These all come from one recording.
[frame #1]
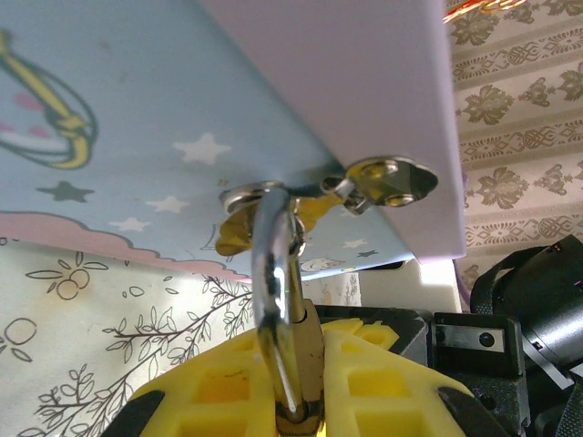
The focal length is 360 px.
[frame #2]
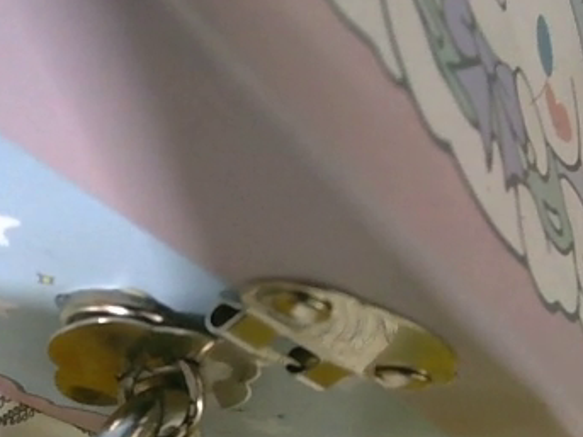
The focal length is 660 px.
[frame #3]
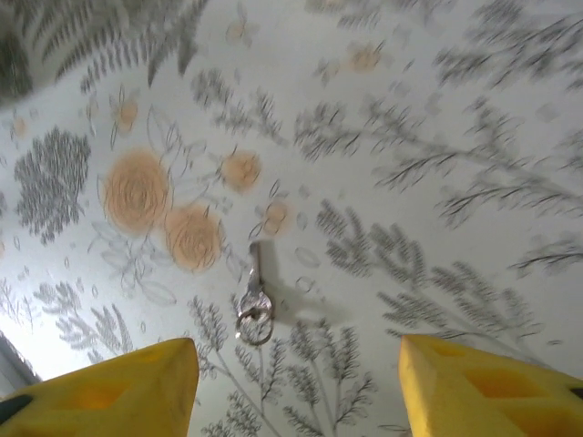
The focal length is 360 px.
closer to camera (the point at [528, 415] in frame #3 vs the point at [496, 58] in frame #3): point at [528, 415] in frame #3
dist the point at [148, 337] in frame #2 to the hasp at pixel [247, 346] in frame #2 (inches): 0.4
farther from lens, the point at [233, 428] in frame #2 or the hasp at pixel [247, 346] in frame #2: point at [233, 428] in frame #2
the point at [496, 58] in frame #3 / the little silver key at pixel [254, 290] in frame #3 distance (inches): 5.1
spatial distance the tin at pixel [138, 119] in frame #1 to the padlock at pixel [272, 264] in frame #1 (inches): 1.2
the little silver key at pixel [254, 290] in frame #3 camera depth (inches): 6.0
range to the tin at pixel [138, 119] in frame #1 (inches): 1.9
